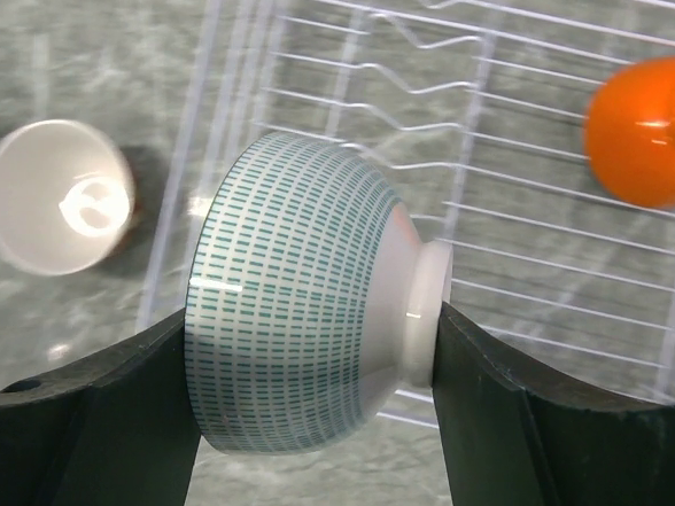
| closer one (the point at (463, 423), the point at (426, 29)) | The point at (463, 423) |
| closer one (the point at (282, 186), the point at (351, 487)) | The point at (282, 186) |
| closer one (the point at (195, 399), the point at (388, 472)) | The point at (195, 399) |
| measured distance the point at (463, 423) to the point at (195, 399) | 7 cm |
